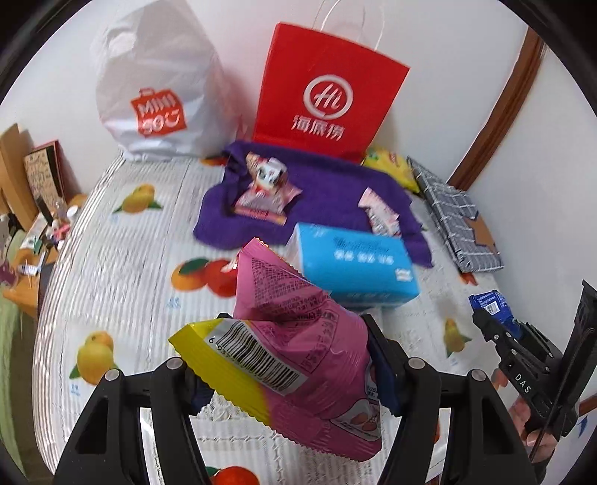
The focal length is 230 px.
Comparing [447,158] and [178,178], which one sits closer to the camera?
[178,178]

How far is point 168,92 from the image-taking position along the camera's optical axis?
232mm

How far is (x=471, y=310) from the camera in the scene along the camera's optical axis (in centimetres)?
33.9

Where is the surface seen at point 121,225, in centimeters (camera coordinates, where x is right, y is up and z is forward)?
(-24.6, 4.9, 25.6)

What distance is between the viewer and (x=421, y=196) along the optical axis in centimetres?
50.8

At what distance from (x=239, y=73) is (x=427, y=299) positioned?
555mm

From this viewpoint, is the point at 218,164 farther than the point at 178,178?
Yes

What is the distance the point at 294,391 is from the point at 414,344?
27.0 cm

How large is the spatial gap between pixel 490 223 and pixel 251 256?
2.509 ft

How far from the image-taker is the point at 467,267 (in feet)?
1.226

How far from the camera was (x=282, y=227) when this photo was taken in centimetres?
27.8

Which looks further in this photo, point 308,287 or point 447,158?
point 447,158

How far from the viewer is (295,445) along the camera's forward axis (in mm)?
171

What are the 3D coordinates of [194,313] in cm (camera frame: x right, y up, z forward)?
(-10.8, -5.9, 22.6)

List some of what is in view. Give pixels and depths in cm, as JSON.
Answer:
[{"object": "fruit-printed table cover", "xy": [131, 260], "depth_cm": 23.4}]

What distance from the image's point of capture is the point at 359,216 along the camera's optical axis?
381 mm

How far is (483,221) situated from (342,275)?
605 millimetres

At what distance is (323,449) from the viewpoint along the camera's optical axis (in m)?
0.064
